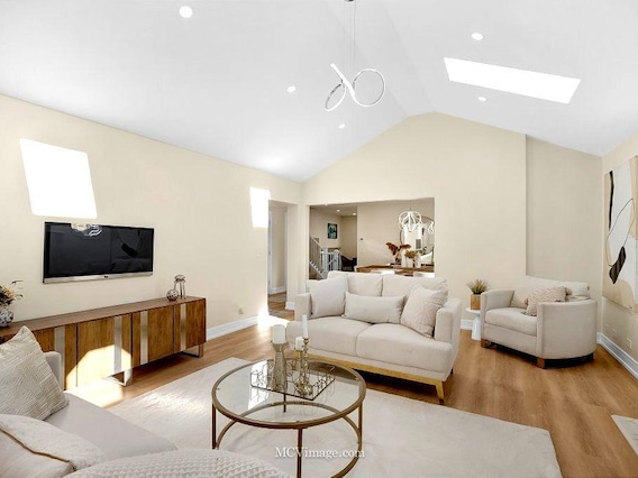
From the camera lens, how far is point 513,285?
4659mm

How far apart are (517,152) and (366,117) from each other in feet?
6.97

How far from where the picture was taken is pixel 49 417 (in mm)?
1508

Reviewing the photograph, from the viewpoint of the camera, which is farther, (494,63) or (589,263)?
(589,263)

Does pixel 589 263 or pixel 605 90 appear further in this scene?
pixel 589 263

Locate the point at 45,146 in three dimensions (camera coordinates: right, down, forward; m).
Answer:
(-2.34, -0.79, 2.92)

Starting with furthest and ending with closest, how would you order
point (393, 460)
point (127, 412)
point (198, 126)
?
1. point (198, 126)
2. point (127, 412)
3. point (393, 460)

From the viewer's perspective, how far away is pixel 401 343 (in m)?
2.83

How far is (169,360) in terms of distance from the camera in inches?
143

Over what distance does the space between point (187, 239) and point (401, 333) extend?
9.13 feet

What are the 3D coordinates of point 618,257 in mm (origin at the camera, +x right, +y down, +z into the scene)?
(3039, 188, 3436)

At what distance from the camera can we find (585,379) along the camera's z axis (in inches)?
122

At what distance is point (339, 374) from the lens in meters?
2.29

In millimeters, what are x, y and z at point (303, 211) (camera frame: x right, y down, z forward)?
(-285, -517, 6372)

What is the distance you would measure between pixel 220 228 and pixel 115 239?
1.46 m

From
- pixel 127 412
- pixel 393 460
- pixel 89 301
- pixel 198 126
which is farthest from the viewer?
pixel 198 126

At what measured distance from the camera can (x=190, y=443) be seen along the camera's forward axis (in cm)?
214

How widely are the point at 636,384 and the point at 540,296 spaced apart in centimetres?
109

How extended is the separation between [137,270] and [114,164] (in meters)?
1.12

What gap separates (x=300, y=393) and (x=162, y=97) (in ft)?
9.50

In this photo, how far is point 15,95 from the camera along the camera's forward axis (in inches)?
106

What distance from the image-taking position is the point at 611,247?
368cm

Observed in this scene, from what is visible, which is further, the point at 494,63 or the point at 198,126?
the point at 198,126
